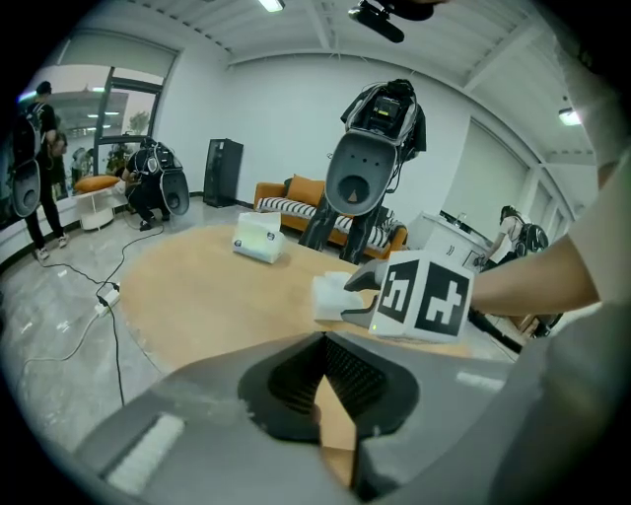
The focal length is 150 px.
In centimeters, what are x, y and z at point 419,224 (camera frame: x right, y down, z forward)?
(128.4, -42.0, 169.6)

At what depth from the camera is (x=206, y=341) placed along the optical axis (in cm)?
17.4

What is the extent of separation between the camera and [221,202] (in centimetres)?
203.0

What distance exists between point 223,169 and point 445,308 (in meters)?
2.617

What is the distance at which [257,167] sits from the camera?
1991mm

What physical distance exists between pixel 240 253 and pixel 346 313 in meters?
0.326

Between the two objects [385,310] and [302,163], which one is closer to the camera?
[385,310]

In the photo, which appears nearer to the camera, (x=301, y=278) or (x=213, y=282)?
(x=213, y=282)

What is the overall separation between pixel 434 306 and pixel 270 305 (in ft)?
0.870

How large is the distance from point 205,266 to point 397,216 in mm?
2075

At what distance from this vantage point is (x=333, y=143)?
163.2 centimetres

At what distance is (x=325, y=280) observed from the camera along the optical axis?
0.954ft

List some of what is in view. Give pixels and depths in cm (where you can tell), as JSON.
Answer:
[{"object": "black chair-like shell", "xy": [380, 158]}, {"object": "packet", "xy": [330, 294], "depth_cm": 26.9}]

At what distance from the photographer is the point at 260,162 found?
1947mm

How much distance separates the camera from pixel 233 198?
2.231m

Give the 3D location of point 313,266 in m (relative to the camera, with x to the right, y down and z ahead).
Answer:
(-0.021, 0.030, 0.447)

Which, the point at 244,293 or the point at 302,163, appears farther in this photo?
the point at 302,163

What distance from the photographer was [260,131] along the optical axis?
5.708ft
